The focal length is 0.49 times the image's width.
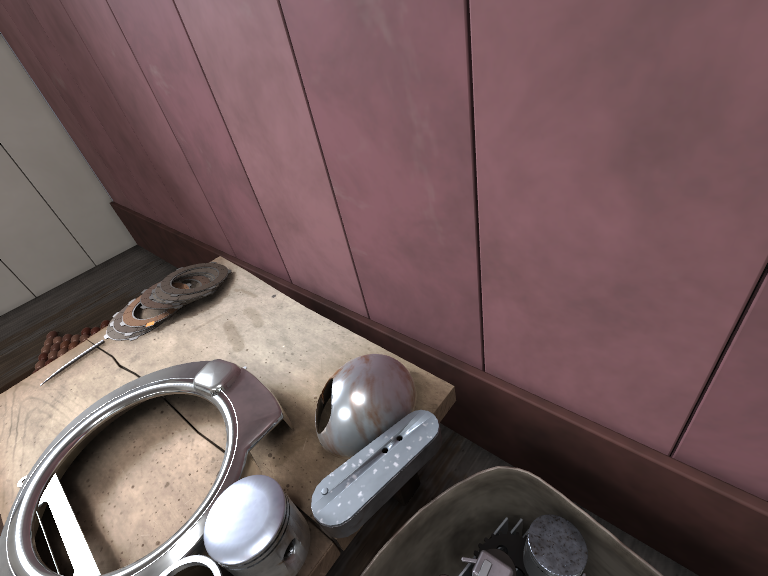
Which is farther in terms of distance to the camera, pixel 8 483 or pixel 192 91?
pixel 192 91

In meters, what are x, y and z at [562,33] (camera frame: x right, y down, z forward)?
(0.109, -0.155, 0.237)

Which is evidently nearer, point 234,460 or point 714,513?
point 234,460

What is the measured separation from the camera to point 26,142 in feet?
3.698

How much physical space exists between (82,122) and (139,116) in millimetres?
435

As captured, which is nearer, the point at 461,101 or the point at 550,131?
the point at 550,131

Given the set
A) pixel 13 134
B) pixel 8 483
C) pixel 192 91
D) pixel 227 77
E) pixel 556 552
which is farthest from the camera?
pixel 13 134

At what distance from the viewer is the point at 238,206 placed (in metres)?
0.690

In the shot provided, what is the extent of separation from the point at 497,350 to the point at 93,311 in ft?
3.835

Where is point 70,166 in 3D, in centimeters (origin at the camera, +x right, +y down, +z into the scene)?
(-98.0, -38.0, 121.7)

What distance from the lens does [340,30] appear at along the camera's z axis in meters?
0.340

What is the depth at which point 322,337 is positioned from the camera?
1.573ft

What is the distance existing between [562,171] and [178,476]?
42.6cm

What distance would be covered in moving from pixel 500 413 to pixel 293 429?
0.268 m

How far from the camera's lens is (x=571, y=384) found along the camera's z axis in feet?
1.335

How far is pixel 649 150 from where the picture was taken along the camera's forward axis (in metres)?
0.243

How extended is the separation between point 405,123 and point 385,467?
0.296 metres

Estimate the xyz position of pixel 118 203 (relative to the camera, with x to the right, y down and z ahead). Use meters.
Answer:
(-0.884, -0.281, 1.297)

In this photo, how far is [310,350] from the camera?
46.6cm

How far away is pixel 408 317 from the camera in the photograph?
21.17 inches

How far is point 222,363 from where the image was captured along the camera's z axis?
41.3 cm

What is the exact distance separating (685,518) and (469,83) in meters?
0.465

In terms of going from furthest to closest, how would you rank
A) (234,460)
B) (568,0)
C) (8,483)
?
(8,483), (234,460), (568,0)
